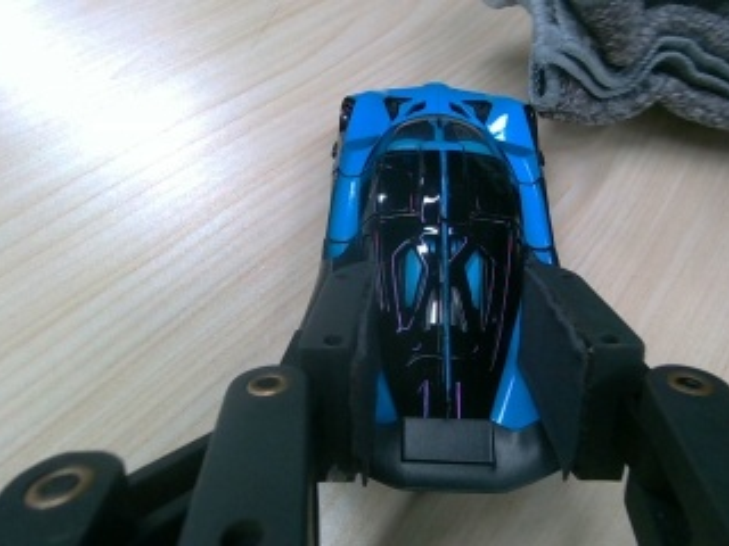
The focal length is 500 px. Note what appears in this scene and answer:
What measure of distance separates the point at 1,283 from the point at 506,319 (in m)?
0.155

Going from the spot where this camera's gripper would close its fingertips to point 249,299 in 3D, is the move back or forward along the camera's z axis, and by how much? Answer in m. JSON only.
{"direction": "forward", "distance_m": 0.041}

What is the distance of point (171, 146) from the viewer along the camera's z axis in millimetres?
198

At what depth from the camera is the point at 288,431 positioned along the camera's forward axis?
2.40 inches

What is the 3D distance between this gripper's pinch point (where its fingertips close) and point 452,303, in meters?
0.017

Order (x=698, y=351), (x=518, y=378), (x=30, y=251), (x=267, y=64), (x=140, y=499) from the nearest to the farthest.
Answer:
(x=140, y=499)
(x=518, y=378)
(x=698, y=351)
(x=30, y=251)
(x=267, y=64)

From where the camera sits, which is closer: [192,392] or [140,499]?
[140,499]

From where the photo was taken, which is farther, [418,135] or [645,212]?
[645,212]

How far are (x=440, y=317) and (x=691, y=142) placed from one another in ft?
0.541

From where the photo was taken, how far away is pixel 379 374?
9.1 cm

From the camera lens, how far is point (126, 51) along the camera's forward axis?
242mm

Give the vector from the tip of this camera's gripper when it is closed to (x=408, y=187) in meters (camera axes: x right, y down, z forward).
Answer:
(-0.008, -0.027, 0.003)

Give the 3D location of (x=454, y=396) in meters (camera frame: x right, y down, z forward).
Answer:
(0.016, 0.023, 0.089)

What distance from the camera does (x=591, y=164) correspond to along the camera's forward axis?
18.4 cm

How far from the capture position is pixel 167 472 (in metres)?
0.065

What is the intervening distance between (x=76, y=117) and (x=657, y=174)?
0.766ft

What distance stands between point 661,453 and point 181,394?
11.6 centimetres

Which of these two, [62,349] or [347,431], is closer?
[347,431]

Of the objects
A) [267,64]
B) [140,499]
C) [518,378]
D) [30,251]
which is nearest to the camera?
[140,499]

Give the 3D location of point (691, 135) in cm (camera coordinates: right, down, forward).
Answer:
(13.5, -5.7, 19.3)

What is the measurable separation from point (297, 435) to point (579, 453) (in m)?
0.044

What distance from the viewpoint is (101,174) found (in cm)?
19.0

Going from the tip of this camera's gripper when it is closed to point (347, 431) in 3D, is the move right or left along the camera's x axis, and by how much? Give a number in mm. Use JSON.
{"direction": "left", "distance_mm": 21}

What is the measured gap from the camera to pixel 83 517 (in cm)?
5.1

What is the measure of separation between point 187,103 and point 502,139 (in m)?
0.136

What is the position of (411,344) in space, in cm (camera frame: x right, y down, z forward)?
(0.9, 1.4, 9.4)

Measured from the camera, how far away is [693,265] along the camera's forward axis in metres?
0.154
